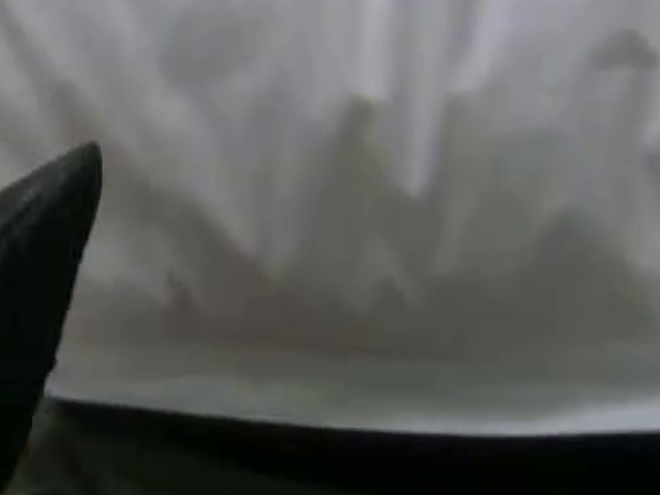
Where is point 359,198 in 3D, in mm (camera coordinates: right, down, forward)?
(16, -20, 379)

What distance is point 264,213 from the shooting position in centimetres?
40.1

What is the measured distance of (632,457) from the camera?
50.4cm

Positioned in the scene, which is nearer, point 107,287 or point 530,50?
point 530,50

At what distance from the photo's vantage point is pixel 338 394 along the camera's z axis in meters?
0.45

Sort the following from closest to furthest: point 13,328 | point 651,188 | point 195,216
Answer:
1. point 13,328
2. point 651,188
3. point 195,216

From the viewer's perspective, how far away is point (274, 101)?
15.04 inches

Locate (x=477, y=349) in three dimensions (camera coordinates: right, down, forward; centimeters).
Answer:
(8.2, 4.2, 39.8)

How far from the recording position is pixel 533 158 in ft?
1.16

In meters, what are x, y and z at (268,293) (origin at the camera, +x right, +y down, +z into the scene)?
(-0.036, 0.020, 0.422)

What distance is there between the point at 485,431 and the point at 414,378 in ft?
0.15

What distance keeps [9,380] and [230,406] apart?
381mm

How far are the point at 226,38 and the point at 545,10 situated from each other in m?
0.17

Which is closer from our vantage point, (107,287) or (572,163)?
(572,163)

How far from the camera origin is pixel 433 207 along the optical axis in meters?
0.37

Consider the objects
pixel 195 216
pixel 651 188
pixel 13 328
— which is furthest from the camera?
pixel 195 216

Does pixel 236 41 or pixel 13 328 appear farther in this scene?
pixel 236 41

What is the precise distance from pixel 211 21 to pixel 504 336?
20.6 centimetres

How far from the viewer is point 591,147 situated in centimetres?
34.7

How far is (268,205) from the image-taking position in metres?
0.40

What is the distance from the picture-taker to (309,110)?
37.6 cm

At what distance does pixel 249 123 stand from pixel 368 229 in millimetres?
78

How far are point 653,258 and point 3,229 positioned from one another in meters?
0.33
